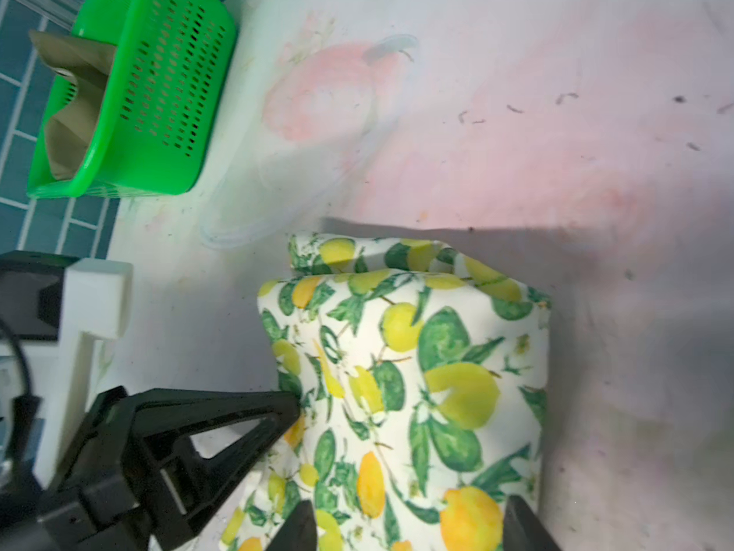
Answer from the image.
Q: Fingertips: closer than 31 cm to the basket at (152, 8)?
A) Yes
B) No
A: B
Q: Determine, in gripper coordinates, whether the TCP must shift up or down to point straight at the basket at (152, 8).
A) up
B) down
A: A
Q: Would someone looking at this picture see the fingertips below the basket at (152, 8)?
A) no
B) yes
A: B
